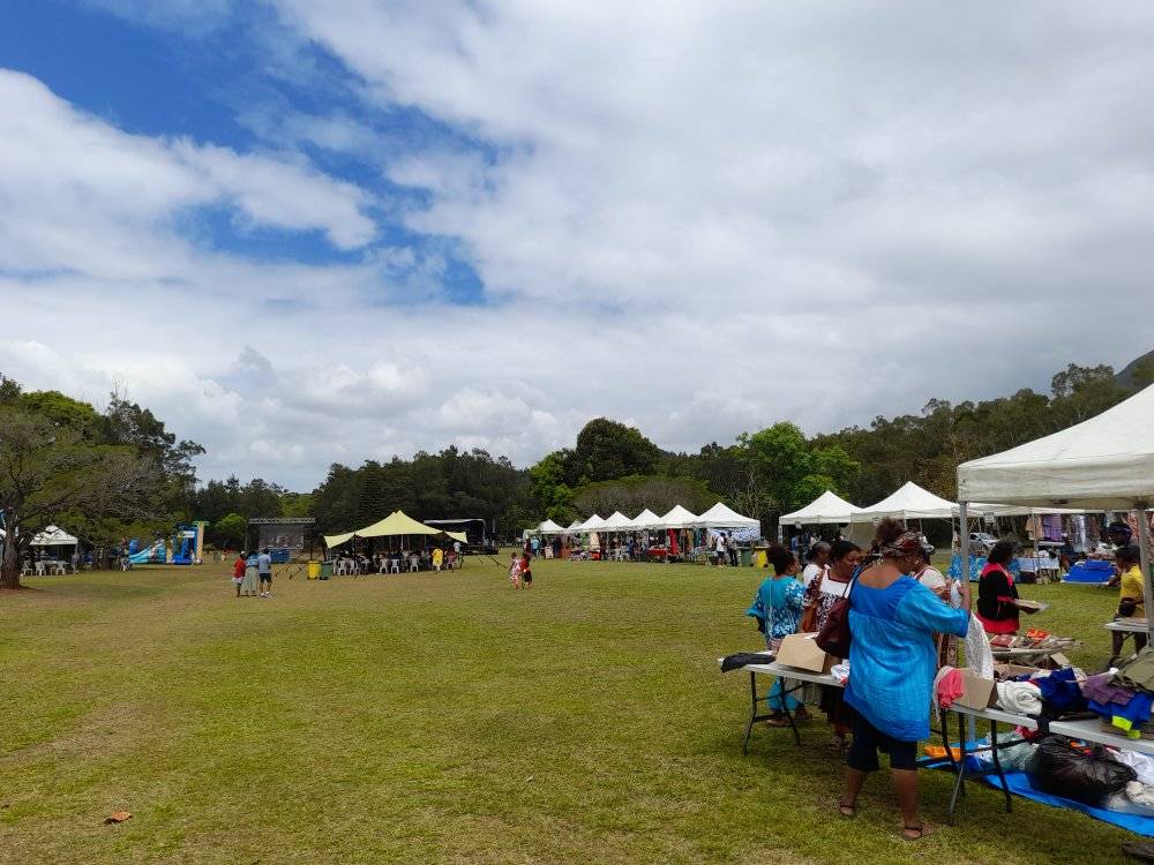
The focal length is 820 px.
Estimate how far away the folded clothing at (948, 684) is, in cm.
475.0
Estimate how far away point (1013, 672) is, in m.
5.539
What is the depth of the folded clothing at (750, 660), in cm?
582.2
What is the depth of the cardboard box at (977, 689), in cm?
459.8
